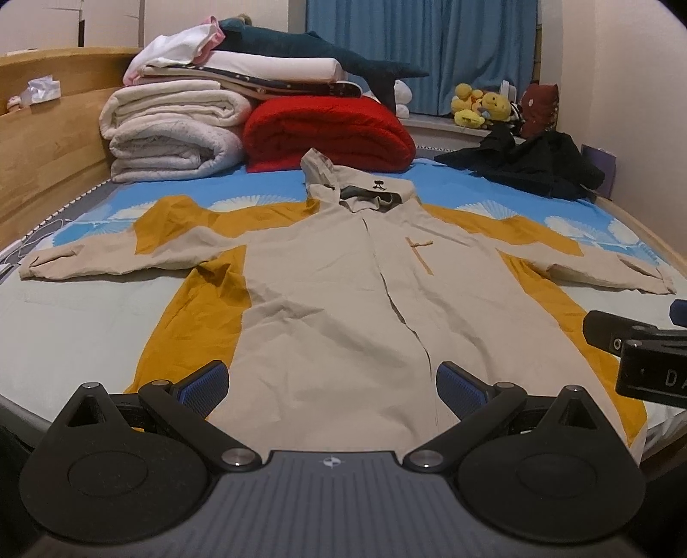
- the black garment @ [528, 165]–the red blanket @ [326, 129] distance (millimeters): 770
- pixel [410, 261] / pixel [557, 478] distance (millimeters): 470
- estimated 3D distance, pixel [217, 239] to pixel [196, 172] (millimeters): 600
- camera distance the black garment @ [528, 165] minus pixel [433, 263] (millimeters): 498
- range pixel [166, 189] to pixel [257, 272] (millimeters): 718
